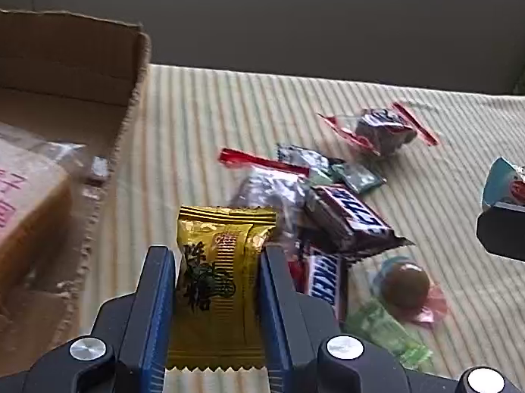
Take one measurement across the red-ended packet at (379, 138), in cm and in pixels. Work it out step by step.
Actual size ≈ 3.6 cm
Edges: (375, 108), (383, 157)
Apparent size = √((383 - 375)² + (157 - 108)²) = 50 px
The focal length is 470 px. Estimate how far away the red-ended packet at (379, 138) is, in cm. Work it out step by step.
Distance from the camera = focal length × actual size / apparent size = 470 × 3.6 / 50 = 33.8 cm
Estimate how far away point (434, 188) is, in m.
0.322
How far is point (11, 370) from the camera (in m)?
0.171
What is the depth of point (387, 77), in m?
0.871
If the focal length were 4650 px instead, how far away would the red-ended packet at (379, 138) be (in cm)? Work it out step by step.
Distance from the camera = focal length × actual size / apparent size = 4650 × 3.6 / 50 = 334.8 cm
